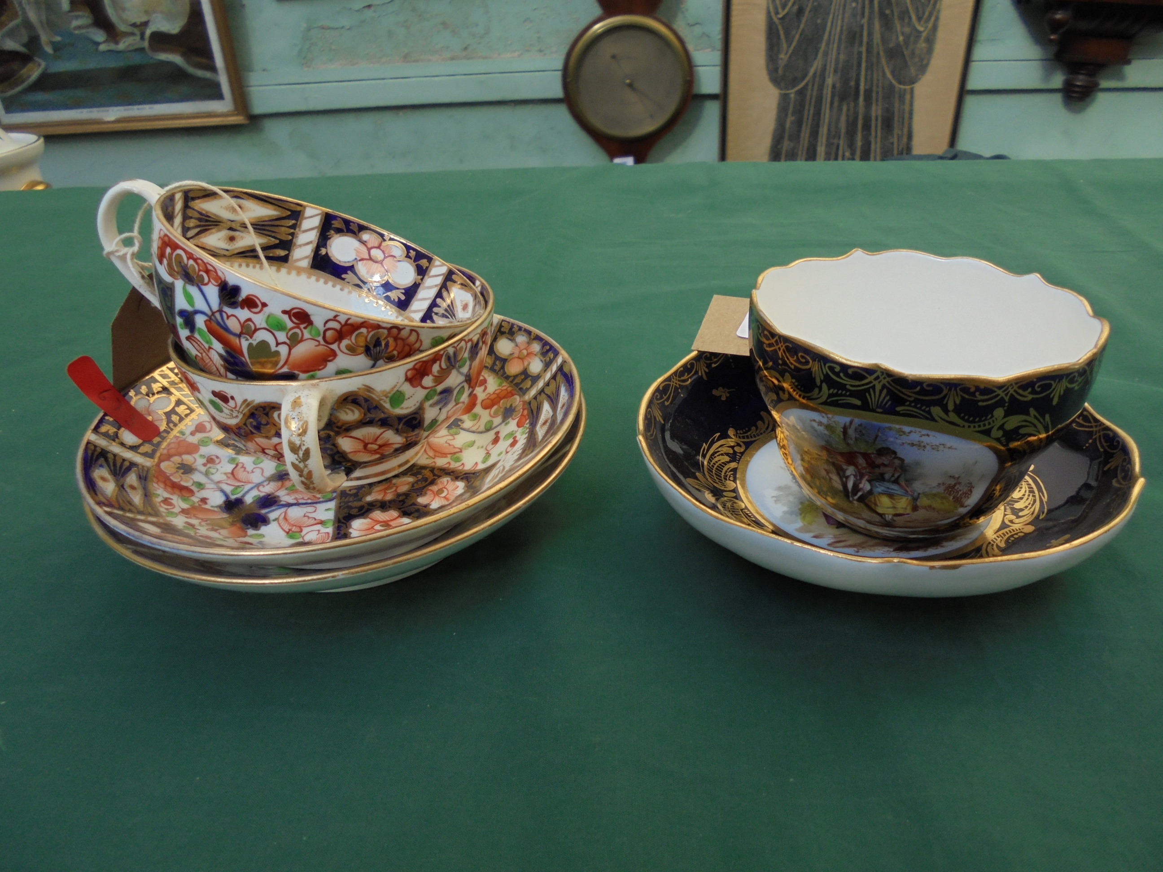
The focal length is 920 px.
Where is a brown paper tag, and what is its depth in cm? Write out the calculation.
Location: (137, 341)
Opposite edges: (127, 390), (143, 297)
Apparent size = √((143 - 127)² + (390 - 297)²) = 94 px
True size ≈ 2.9 cm
Distance from the camera = focal length × true size / apparent size = 920 × 2.9 / 94 = 28.4 cm
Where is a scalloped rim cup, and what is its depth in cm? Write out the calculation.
Location: (929, 315)
Opposite edges: (751, 294), (1107, 333)
Apparent size = √((1107 - 751)² + (333 - 294)²) = 358 px
True size ≈ 10.8 cm
Distance from the camera = focal length × true size / apparent size = 920 × 10.8 / 358 = 27.8 cm
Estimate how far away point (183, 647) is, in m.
0.229
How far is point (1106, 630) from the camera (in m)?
0.224
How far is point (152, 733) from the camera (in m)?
0.209
